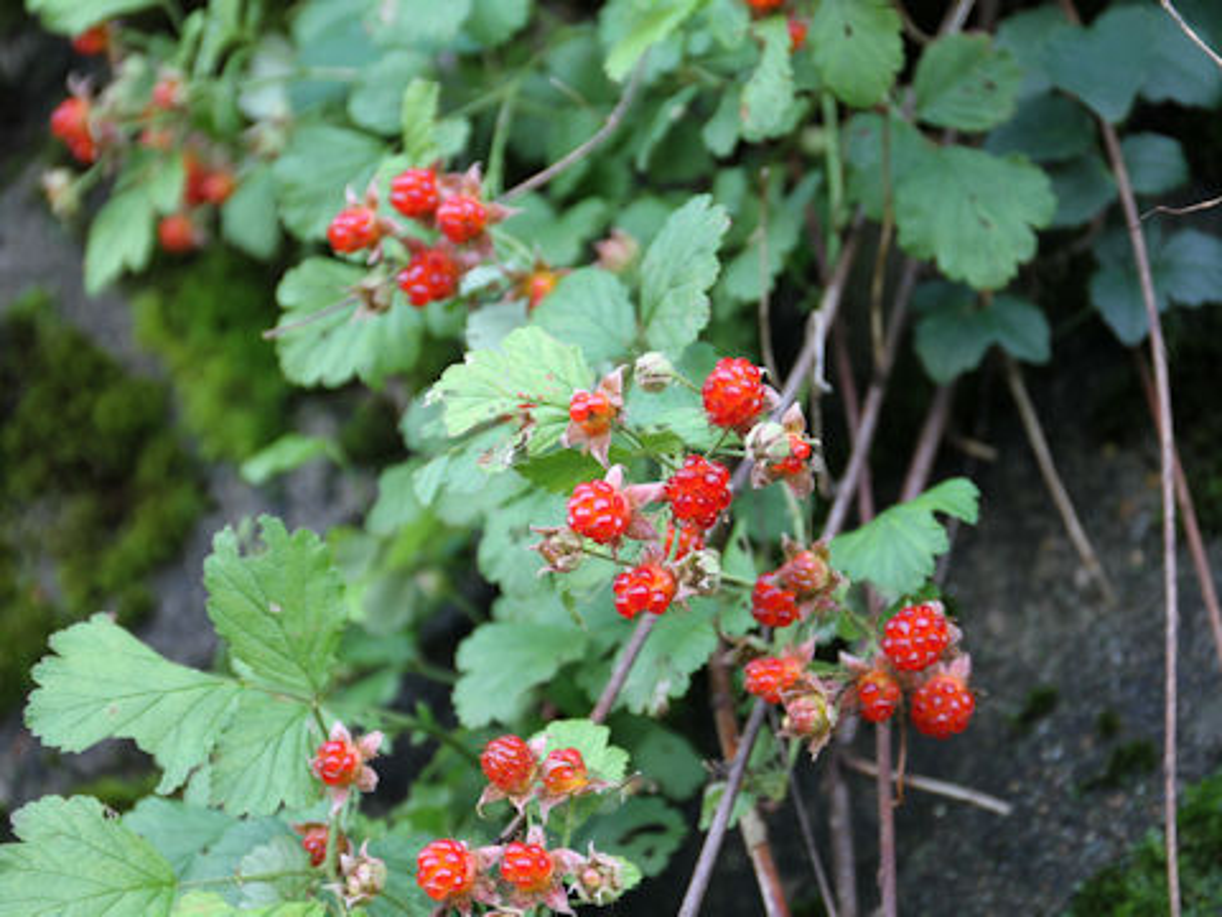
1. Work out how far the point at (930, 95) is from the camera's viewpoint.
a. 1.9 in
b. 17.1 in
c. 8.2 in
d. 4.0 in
b. 17.1 in
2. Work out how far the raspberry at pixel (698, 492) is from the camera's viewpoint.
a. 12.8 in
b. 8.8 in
a. 12.8 in
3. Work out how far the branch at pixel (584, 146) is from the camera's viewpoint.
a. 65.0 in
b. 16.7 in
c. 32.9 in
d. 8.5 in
b. 16.7 in
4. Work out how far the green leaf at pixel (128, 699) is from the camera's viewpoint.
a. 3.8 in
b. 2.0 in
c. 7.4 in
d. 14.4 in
d. 14.4 in
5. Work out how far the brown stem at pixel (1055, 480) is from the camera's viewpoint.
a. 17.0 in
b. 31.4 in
a. 17.0 in
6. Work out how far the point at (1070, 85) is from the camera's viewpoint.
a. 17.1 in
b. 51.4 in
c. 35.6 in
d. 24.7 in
a. 17.1 in
